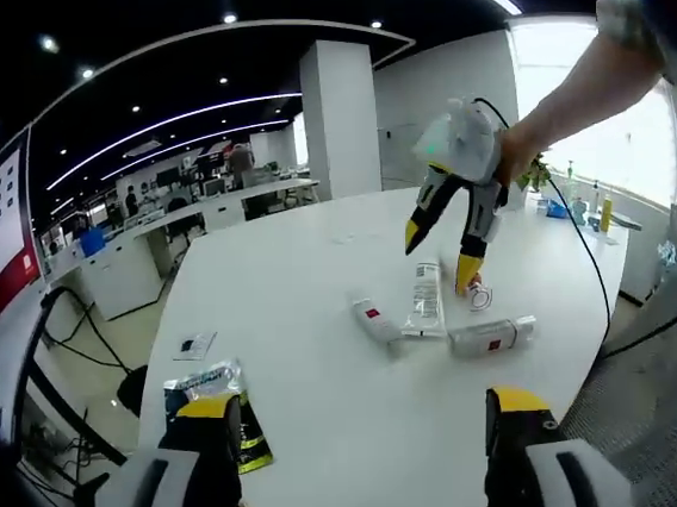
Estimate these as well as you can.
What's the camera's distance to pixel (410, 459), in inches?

5.8in

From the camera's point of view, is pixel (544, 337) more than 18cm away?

yes

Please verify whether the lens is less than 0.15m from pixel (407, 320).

no

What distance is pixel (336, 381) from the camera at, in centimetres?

24.3cm

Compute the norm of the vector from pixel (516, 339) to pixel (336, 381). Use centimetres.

21.6cm

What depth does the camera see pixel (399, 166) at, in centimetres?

334.7cm

